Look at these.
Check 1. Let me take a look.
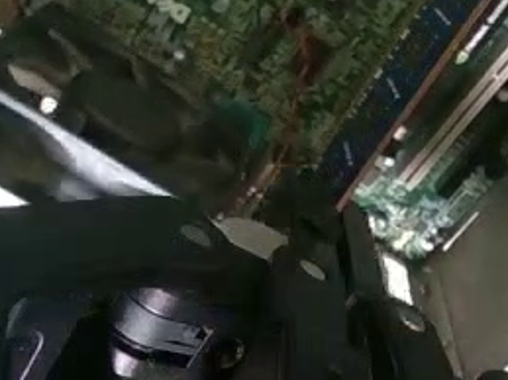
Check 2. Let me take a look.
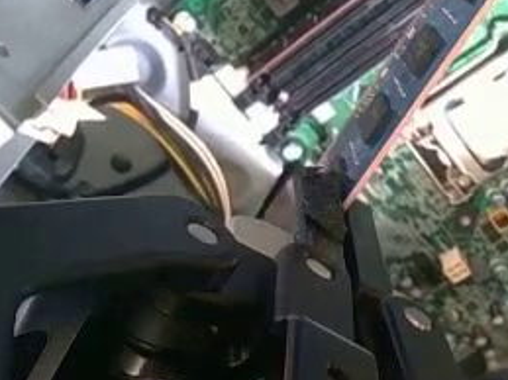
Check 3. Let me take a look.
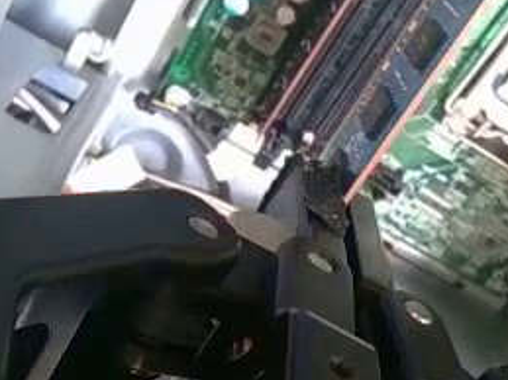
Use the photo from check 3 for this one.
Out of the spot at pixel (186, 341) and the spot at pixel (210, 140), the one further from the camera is the spot at pixel (210, 140).
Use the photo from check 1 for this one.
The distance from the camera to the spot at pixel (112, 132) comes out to 25.8 cm.
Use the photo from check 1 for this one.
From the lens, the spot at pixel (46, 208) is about 10.0 cm away.
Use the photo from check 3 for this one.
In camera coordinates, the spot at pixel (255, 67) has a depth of 28.4 cm.
